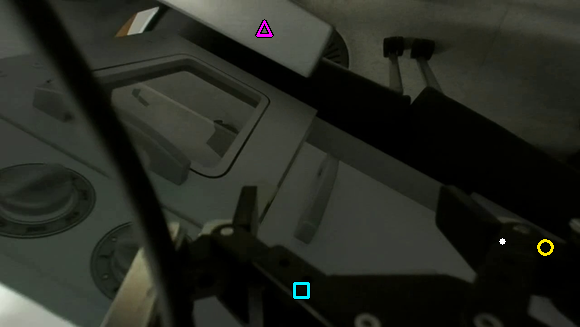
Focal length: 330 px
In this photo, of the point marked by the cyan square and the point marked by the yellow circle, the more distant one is the point marked by the yellow circle.
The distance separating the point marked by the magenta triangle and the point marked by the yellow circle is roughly 30.1 centimeters.
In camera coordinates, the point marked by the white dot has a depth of 10.6 centimeters.
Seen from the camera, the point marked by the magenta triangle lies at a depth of 33.7 centimeters.
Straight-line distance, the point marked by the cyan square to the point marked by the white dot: 7.0 centimeters.
